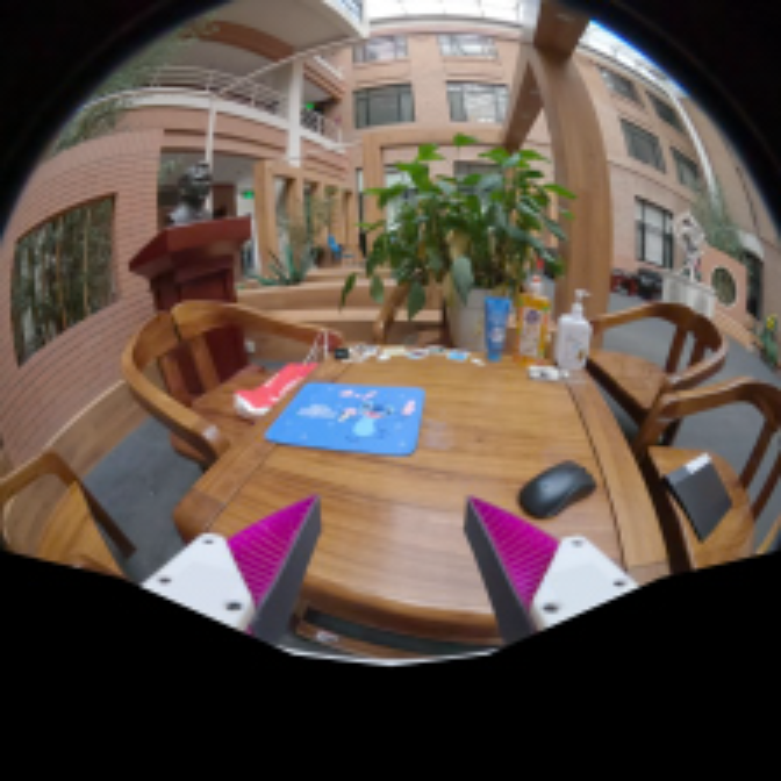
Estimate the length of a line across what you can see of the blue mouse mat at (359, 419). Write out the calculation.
Physical size ≈ 25.9 cm
Opposite edges: (281, 414), (421, 423)
Size in the image = sqrt((421 - 281)^2 + (423 - 414)^2) = 140 px
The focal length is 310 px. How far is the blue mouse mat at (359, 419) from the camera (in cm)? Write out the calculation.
Distance = focal length * physical size / size in the image = 310 * 25.9 / 140 = 57.4 cm
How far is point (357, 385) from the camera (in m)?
0.647
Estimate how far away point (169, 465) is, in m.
1.223
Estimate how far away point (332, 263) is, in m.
6.225
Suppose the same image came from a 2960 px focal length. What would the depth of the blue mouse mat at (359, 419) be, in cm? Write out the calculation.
Distance = focal length * physical size / size in the image = 2960 * 25.9 / 140 = 547.6 cm
